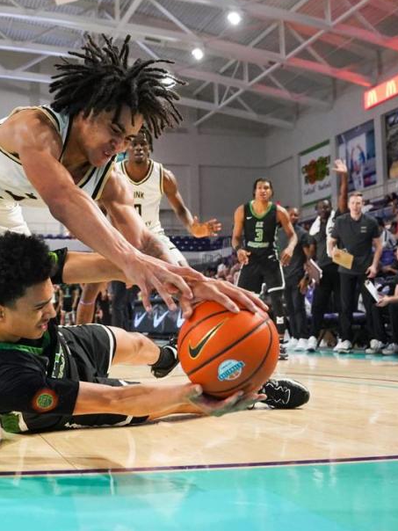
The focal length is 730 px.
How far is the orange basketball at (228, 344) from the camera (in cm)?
213.1
